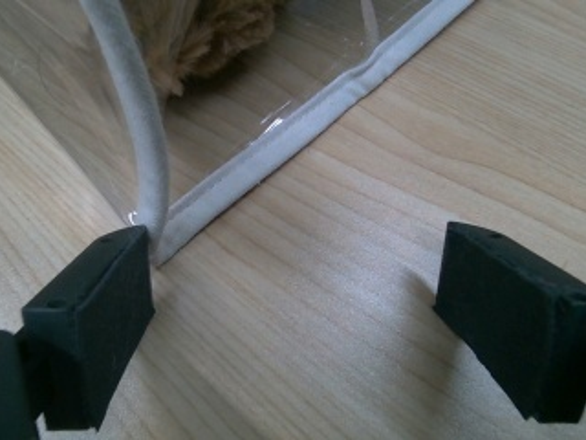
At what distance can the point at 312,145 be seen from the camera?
5.23 inches

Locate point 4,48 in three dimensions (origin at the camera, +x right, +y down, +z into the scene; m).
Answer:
(-0.111, -0.066, 0.144)

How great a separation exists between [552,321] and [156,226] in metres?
0.080

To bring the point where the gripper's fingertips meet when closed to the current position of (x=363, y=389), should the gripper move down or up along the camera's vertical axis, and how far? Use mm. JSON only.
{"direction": "down", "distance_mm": 33}

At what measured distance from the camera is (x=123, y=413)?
0.295ft

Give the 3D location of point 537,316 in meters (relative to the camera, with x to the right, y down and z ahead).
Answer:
(0.039, 0.016, 0.067)

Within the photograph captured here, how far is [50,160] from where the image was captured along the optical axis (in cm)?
12.1

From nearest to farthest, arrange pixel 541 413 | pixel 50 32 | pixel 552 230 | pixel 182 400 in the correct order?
pixel 541 413 < pixel 182 400 < pixel 552 230 < pixel 50 32

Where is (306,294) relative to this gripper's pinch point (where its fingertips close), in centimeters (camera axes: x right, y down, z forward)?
(0.3, 1.2, -0.5)

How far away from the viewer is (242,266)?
4.34 inches

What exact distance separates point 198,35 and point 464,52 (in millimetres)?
104

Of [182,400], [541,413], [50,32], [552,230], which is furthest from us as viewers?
[50,32]

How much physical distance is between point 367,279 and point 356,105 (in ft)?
0.214

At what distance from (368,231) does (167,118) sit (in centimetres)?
7.7

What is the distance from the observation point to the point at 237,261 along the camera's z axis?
0.111m

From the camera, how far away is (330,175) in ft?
0.419

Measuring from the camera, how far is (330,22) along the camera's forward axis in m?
0.165

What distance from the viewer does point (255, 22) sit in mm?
143

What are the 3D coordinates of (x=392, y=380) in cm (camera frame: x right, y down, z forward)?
(2.4, 4.0, 10.0)

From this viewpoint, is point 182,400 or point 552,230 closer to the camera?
point 182,400

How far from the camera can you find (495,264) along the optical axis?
7.7 cm

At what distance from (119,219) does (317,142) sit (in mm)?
68

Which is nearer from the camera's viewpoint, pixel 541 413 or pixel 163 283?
pixel 541 413

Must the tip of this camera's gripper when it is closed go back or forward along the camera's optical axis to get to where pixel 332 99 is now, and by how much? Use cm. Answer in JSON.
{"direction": "forward", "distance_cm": 2.9}

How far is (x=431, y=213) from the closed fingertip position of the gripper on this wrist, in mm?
44

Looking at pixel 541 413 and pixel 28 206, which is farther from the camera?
pixel 28 206

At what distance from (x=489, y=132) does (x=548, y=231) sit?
0.127ft
